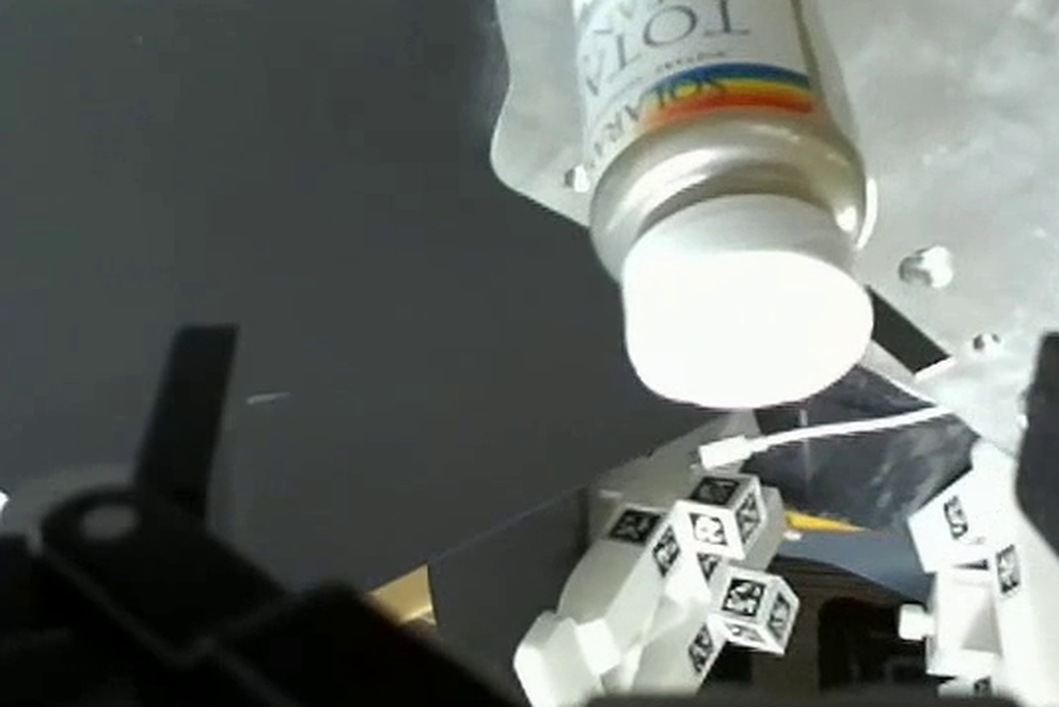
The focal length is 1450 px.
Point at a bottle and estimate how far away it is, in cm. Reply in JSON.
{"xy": [721, 157], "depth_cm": 24.5}
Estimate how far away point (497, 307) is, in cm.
43.9
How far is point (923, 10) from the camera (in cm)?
32.6
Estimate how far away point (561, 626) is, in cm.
68.3
